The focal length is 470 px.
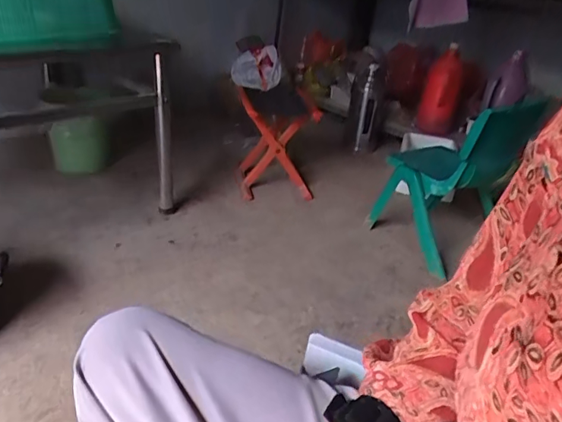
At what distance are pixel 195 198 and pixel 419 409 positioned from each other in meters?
1.423

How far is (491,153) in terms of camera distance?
1272 mm

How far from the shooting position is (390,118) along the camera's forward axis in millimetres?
2199

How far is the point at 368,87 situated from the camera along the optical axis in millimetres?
1985

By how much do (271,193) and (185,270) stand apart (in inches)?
20.92

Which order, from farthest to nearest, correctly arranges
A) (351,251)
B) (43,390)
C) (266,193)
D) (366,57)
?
(366,57) > (266,193) > (351,251) > (43,390)

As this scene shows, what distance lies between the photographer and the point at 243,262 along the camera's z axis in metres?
1.348

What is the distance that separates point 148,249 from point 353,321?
2.025 feet

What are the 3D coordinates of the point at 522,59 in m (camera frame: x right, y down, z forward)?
(0.947, -0.593, 1.856)

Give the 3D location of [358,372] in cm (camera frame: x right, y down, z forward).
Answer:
(10.1, 20.9, 61.4)

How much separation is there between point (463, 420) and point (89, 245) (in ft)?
4.106

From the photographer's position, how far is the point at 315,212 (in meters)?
1.617

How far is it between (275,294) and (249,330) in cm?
14.3

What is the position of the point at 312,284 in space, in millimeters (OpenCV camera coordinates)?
(85, 201, 1295)

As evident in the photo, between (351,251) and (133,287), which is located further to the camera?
(351,251)

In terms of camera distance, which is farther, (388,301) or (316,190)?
(316,190)

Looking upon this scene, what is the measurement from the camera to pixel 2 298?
3.331 feet

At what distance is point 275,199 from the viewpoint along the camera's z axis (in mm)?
1668

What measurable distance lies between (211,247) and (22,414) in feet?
2.082

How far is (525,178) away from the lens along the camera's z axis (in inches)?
12.16

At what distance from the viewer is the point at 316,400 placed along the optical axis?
0.429m

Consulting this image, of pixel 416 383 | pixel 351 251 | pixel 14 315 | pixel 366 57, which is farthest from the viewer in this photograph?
pixel 366 57

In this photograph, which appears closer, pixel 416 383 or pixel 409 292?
pixel 416 383
